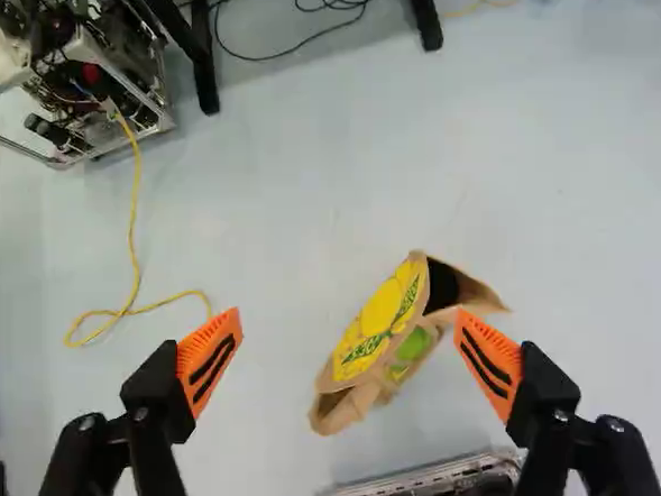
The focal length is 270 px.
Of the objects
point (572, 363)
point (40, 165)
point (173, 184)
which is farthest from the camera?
point (40, 165)

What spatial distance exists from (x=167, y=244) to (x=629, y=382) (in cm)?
156.2

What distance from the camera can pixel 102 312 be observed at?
1.027 metres

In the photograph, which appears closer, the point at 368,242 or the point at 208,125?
the point at 368,242

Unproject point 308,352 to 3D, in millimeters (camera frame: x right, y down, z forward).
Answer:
(-73, 344, 865)

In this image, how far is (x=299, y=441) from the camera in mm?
814

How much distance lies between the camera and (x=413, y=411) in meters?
0.774

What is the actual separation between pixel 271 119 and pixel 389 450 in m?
1.201

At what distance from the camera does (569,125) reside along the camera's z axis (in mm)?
877

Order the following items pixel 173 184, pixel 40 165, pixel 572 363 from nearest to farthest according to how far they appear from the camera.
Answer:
pixel 572 363 < pixel 173 184 < pixel 40 165

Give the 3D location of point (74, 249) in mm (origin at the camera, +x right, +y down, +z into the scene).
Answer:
(-1009, 9, 1103)

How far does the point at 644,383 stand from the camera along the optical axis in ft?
2.229

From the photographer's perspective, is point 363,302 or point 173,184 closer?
point 363,302

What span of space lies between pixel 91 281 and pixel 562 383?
1.393 metres

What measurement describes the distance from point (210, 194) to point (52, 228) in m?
0.709

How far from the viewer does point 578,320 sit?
0.749 meters

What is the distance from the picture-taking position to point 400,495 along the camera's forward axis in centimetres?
66.8

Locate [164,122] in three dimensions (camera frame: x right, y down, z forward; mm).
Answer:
(-594, -447, 1013)

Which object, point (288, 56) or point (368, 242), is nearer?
point (368, 242)

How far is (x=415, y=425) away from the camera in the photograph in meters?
0.764

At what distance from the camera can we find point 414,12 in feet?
3.391

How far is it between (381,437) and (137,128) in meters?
1.330

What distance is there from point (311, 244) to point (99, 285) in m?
0.831
